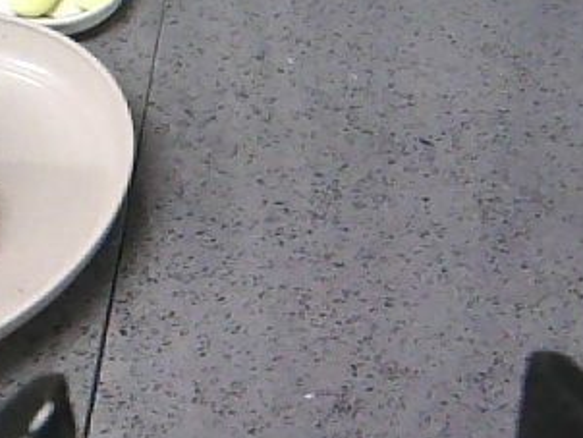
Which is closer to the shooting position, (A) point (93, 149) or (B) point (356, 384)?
(B) point (356, 384)

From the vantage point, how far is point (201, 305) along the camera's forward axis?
1.146ft

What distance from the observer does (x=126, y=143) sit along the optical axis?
368mm

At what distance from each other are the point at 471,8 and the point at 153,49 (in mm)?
159

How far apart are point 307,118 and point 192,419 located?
15.2 cm

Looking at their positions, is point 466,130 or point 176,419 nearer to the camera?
point 176,419

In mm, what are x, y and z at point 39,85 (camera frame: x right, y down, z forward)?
(-111, -58, 415)

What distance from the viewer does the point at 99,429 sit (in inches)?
12.46

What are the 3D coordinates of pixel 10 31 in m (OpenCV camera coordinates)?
(-0.124, -0.083, 0.419)

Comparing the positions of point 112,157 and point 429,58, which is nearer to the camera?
point 112,157

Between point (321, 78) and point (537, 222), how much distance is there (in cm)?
12.1

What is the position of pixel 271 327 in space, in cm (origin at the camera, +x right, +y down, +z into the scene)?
(-0.7, 3.9, 34.3)

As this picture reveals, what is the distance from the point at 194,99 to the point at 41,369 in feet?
0.482

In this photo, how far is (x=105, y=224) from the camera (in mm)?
338

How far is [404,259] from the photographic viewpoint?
36.4 centimetres

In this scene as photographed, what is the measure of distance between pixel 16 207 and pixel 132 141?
2.18 inches

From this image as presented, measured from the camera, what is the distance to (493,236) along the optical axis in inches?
14.61

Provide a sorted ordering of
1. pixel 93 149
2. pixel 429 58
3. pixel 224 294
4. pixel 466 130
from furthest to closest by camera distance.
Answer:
pixel 429 58
pixel 466 130
pixel 93 149
pixel 224 294

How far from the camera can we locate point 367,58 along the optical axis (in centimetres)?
44.3

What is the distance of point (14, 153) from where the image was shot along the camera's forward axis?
1.299 feet

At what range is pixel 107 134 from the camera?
1.255 ft

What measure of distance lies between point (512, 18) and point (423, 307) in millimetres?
185

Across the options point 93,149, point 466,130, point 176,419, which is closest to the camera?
point 176,419
